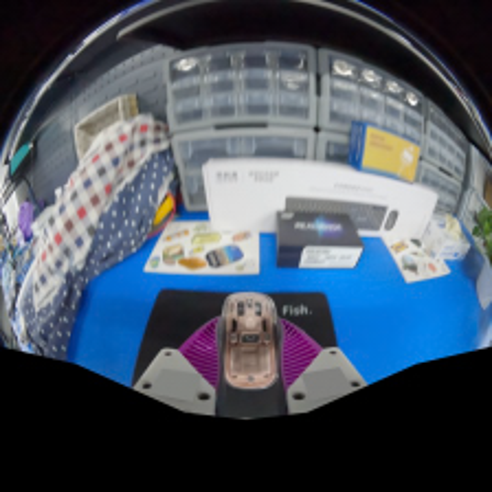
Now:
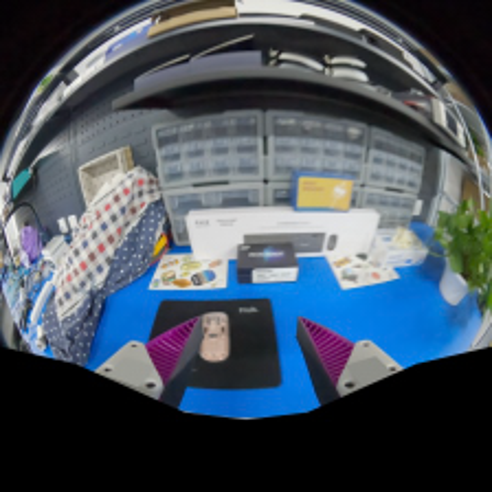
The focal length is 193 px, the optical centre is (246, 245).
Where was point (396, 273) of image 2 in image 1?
[447, 267]
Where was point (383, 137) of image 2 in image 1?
[436, 112]
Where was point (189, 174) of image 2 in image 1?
[211, 113]
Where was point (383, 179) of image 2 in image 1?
[437, 156]
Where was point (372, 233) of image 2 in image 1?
[428, 216]
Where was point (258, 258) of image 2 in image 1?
[308, 231]
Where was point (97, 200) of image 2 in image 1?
[88, 155]
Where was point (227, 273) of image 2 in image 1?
[259, 251]
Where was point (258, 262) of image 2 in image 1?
[309, 237]
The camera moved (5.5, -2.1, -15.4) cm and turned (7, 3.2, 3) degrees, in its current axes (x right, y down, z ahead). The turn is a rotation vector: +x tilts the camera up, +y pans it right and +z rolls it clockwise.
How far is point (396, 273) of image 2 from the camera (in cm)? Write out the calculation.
Same point in image 1: (447, 267)
Lens distortion: too large to triangulate
Depth by eye ≈ 43.7 cm
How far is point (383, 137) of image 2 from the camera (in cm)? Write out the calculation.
Same point in image 1: (436, 112)
Lens distortion: too large to triangulate
Depth by eye ≈ 37.3 cm
